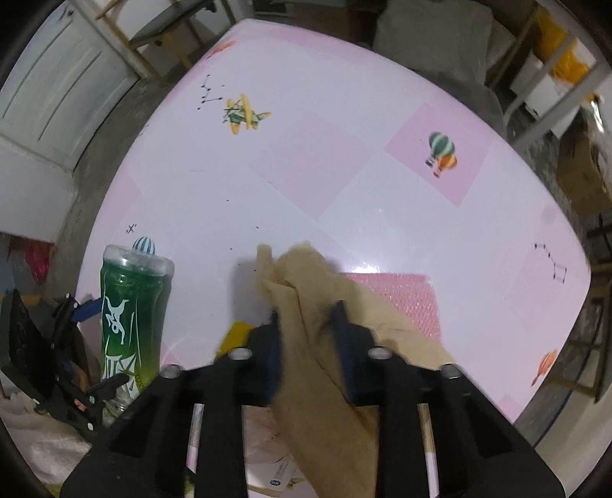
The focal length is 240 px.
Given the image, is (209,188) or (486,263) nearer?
(486,263)

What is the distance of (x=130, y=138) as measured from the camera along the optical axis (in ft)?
2.72

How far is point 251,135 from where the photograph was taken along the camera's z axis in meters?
0.23

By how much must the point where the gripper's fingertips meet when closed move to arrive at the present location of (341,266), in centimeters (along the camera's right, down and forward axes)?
(2.4, -2.3, 7.4)

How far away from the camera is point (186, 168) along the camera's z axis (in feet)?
0.77

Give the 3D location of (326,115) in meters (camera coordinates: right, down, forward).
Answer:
(0.015, -0.146, 0.226)

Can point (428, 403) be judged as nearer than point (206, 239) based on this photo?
Yes

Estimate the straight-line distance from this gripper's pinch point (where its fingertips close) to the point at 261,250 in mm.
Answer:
98

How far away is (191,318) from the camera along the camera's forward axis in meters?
0.21

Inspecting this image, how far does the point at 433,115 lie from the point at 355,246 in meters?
0.18

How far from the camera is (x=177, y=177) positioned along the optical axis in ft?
0.77

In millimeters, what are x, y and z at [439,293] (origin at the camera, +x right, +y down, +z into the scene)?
(115, 38, 189)

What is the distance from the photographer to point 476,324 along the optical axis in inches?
7.10

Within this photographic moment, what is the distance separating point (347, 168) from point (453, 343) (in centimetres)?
19.6

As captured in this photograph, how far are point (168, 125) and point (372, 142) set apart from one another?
270mm

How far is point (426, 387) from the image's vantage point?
6.5cm

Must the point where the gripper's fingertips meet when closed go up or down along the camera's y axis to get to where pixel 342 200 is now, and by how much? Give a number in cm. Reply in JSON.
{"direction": "up", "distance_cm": 8.2}

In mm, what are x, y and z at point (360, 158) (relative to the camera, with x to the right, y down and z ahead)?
(47, -90, 214)

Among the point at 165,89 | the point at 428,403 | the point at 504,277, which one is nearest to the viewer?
the point at 428,403

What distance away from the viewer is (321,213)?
0.21 metres

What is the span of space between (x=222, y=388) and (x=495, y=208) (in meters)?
0.27

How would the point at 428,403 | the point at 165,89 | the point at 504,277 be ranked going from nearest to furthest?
the point at 428,403 < the point at 504,277 < the point at 165,89

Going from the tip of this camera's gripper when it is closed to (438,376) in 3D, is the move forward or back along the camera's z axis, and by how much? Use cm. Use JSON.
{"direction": "back", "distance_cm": 6.3}

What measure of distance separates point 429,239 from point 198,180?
0.24 meters

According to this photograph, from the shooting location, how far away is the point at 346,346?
0.09 meters

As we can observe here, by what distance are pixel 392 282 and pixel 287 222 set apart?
0.353 feet

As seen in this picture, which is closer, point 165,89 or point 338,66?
point 338,66
